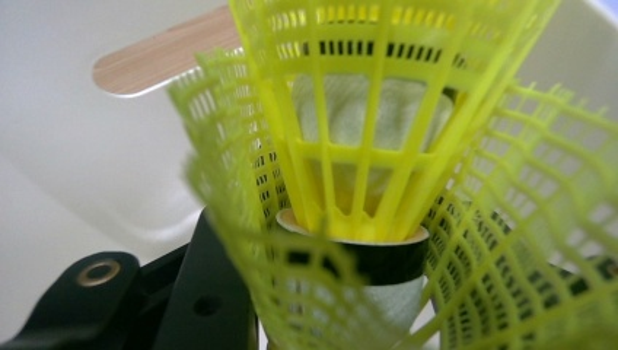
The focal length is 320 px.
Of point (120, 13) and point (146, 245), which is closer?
point (120, 13)

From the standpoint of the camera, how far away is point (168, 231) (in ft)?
0.665

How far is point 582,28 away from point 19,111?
360 mm

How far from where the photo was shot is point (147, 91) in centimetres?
14.7

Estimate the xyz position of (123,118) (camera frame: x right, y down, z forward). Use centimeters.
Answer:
(-8.8, -2.7, 15.0)

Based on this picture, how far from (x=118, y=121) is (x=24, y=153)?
0.123 ft

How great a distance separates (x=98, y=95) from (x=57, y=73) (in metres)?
0.017

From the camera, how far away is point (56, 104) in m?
0.127

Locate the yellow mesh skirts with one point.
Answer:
(365,137)

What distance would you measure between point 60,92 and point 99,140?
0.029 meters

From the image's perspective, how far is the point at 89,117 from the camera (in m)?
0.139

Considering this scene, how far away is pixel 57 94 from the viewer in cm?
12.4

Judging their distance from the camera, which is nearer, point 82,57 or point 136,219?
point 82,57

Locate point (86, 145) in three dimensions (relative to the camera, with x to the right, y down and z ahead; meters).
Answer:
(-0.103, -0.014, 0.145)

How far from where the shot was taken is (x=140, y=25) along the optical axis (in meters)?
0.120

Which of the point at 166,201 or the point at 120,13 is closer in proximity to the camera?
the point at 120,13

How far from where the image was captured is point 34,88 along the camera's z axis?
0.386ft

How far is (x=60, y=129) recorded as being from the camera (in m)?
0.133
